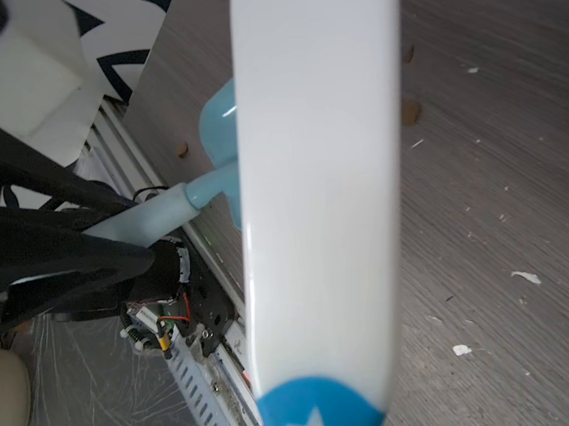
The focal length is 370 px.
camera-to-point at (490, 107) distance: 236 mm
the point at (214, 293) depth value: 377 mm
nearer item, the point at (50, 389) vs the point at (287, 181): the point at (287, 181)
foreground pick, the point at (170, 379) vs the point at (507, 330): the point at (507, 330)
